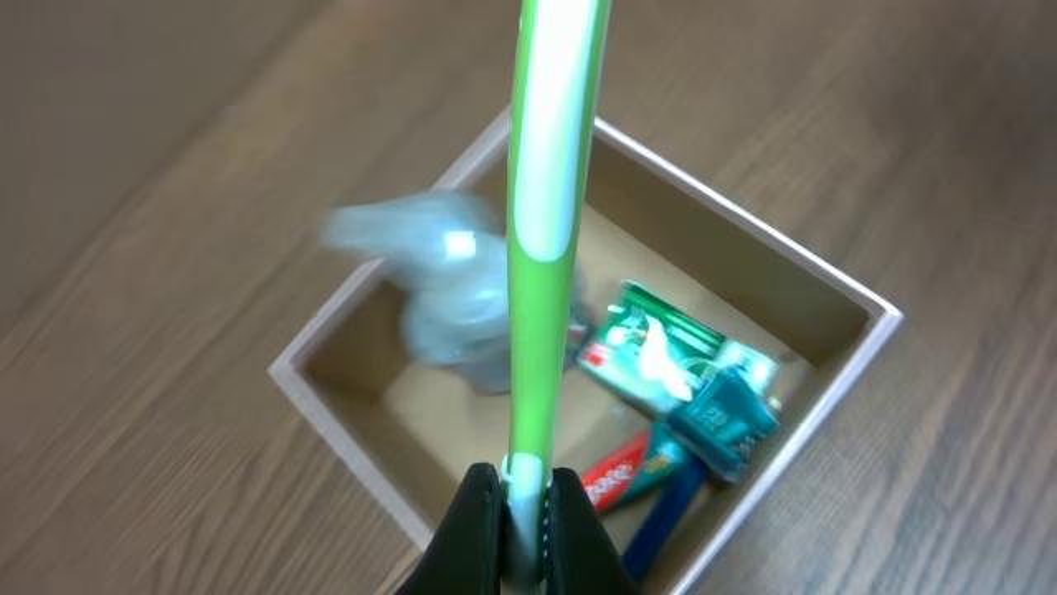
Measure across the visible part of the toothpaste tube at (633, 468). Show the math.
Physical size ~ 2.4 cm
Opposite edges: (620, 449), (648, 489)
Apparent size = sqrt((648 - 620)**2 + (489 - 449)**2) = 49 px
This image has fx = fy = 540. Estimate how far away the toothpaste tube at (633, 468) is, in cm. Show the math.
Distance from the camera = focal length * physical size / apparent size = 540 * 2.4 / 49 = 26.4 cm
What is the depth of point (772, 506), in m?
0.28
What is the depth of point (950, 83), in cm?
32.7
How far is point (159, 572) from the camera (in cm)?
33.3
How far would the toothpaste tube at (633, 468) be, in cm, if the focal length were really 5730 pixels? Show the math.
Distance from the camera = focal length * physical size / apparent size = 5730 * 2.4 / 49 = 280.7 cm
